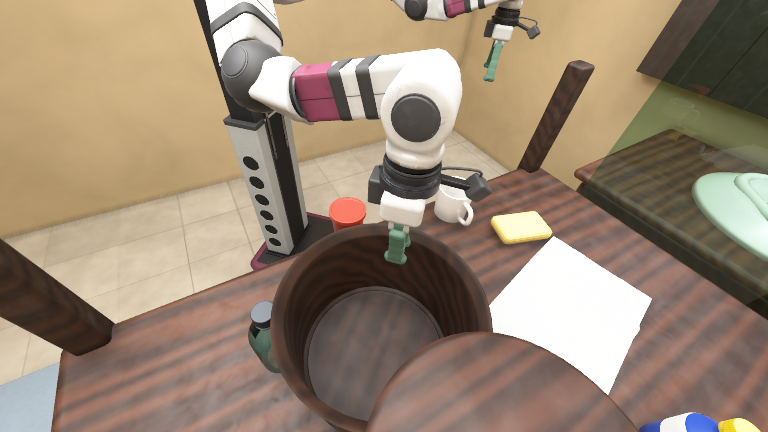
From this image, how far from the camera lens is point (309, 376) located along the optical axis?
0.47m

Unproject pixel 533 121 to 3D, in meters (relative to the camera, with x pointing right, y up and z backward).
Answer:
(1.009, 0.638, -1.983)

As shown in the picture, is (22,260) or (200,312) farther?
(200,312)

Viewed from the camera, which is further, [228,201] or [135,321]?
[228,201]

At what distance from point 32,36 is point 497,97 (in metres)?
2.44

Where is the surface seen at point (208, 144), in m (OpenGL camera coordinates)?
(-1.051, 0.428, -1.760)

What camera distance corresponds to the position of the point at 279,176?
3.436 ft

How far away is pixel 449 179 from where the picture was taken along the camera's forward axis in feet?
1.09

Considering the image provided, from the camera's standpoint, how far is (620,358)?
0.52 metres

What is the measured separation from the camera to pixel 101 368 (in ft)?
1.51

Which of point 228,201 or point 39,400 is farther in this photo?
point 228,201

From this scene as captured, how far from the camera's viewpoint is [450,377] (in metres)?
0.31

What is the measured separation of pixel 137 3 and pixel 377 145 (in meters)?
1.56

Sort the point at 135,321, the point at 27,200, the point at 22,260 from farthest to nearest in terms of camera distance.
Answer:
the point at 27,200
the point at 135,321
the point at 22,260

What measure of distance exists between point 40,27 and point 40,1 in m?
0.10

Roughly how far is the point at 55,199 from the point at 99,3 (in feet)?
3.37

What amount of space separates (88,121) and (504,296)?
1948 mm

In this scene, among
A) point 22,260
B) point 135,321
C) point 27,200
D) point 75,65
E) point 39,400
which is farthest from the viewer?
point 27,200

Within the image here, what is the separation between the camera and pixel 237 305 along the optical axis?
1.795 ft

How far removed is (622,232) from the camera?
29.75 inches

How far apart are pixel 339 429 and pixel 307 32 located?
6.068ft

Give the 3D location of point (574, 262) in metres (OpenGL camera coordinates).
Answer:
(0.434, -0.106, -0.670)

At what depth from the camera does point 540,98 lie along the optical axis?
6.205 ft
